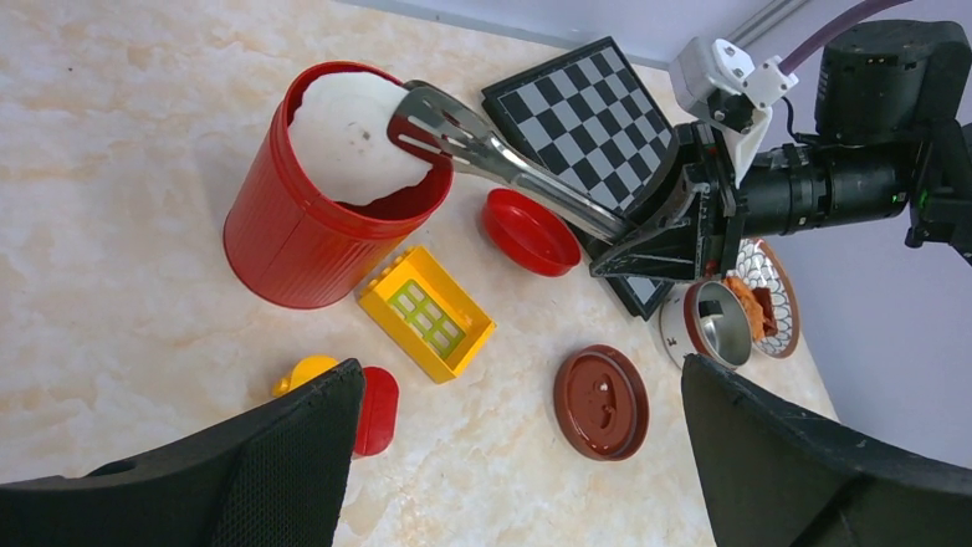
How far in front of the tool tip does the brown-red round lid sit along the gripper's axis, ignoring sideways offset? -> 207 mm.
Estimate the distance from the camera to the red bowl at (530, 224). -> 570 mm.
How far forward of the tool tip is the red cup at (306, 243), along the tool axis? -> 147 mm.
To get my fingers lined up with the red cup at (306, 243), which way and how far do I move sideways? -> Left: 129 mm.
